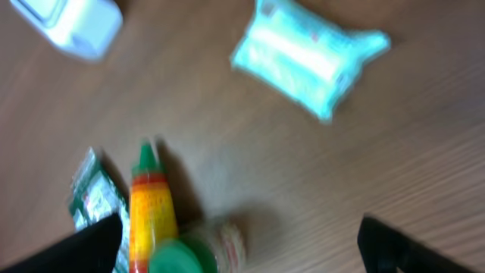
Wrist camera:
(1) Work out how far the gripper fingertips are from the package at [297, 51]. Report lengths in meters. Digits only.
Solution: 0.165
